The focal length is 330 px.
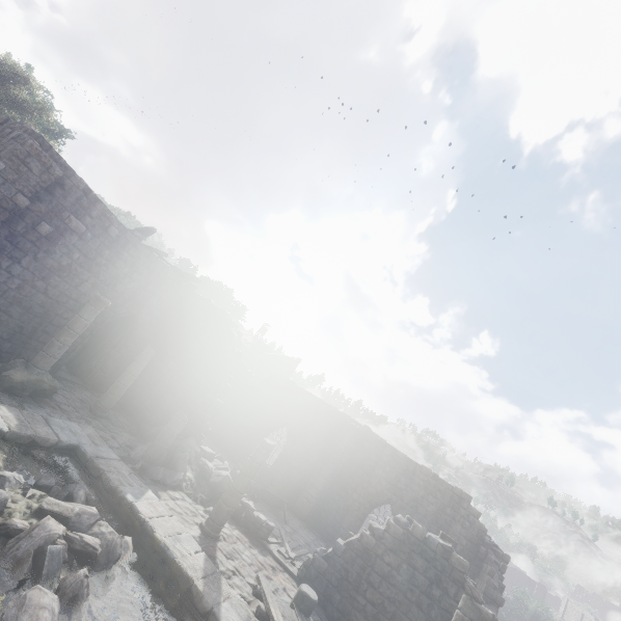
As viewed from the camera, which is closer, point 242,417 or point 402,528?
point 402,528

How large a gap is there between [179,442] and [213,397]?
2.39 m

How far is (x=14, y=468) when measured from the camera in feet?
23.5

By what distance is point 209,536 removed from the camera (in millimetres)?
10205

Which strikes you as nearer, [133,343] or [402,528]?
[402,528]

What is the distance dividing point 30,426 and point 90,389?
26.1 feet

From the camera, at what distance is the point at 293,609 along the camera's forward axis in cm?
870

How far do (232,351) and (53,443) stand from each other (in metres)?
8.49

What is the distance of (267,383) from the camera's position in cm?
2583

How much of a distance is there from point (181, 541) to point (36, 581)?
352 cm

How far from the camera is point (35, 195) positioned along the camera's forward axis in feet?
36.3

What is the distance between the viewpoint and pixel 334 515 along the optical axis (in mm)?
20628

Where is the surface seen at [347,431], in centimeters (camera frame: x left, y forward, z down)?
(-242, 2233, 815)

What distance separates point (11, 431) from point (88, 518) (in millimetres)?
3083

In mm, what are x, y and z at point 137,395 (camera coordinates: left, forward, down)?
(8783, 16559, 4308)

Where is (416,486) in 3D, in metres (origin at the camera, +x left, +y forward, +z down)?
(-6.46, 20.46, 10.80)

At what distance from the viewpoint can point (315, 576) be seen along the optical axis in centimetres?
1156

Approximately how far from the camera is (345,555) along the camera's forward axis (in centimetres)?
1167

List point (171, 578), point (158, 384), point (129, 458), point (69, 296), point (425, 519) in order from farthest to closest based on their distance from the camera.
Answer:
point (425, 519) > point (158, 384) > point (69, 296) > point (129, 458) > point (171, 578)

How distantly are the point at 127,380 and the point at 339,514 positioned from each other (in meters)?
15.2

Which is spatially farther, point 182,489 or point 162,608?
point 182,489

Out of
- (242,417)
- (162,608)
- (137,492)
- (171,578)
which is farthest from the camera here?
(242,417)

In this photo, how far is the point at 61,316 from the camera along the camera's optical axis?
13457 mm
